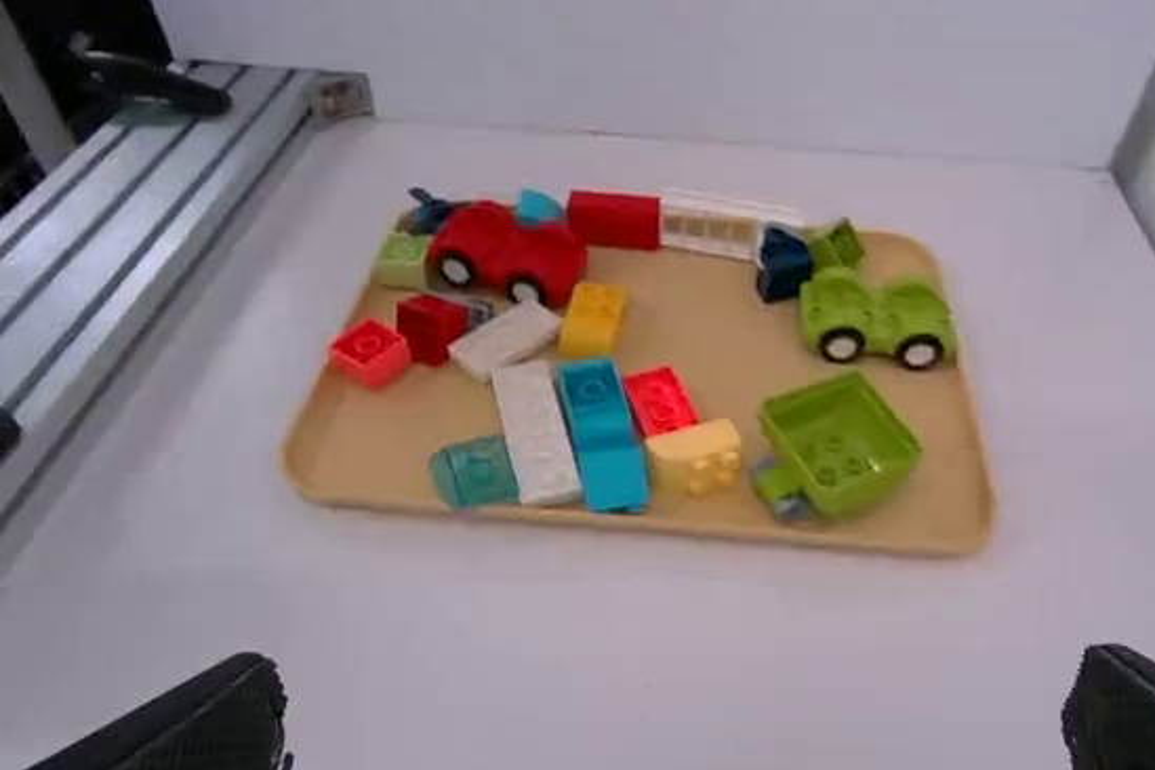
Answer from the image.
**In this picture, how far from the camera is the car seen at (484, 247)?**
Roughly 52.4 centimeters.

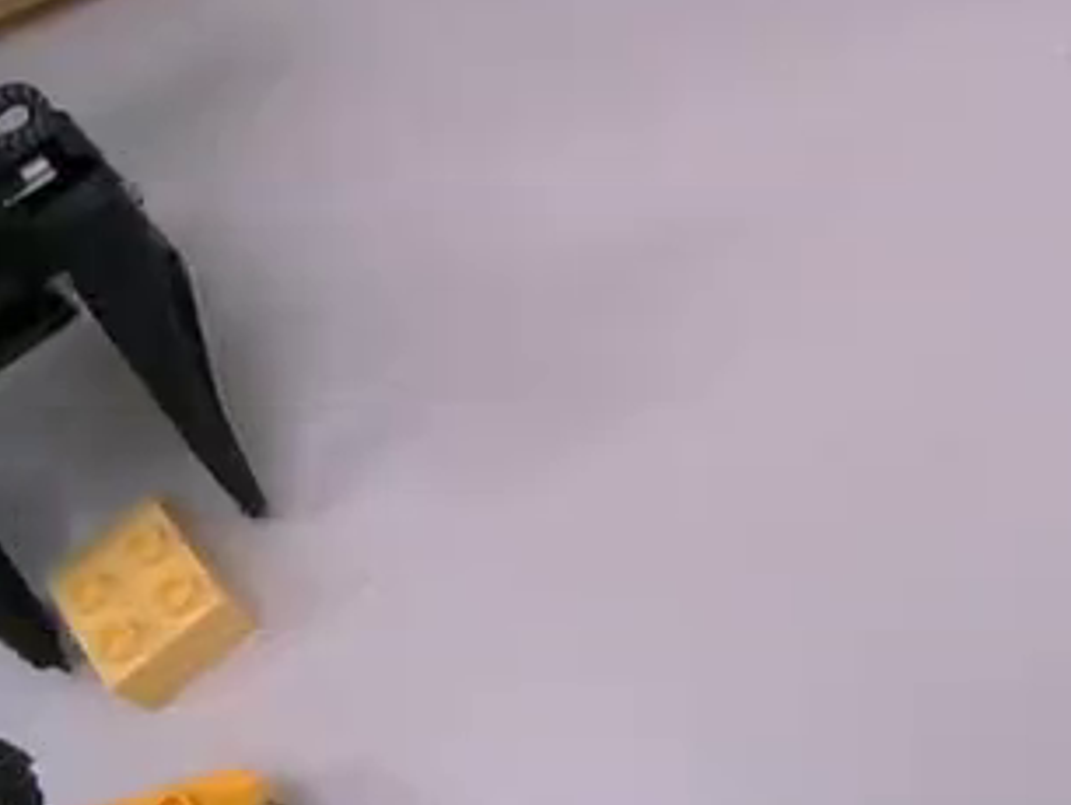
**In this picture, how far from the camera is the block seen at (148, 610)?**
Roughly 31.7 centimeters.

